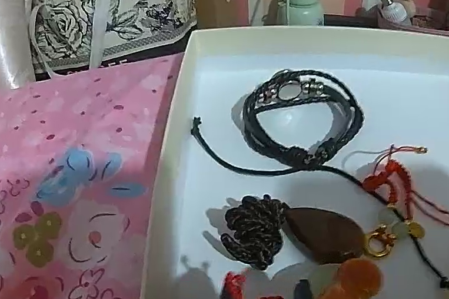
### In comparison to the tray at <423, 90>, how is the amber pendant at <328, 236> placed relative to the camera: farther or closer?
closer

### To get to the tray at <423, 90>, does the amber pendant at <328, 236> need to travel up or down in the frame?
up

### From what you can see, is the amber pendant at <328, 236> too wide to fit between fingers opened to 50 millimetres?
no

